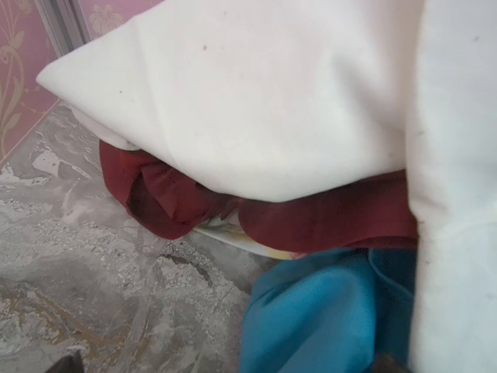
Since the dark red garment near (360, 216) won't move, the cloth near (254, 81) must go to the right in the image to meet it.
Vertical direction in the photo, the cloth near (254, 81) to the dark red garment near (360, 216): down.
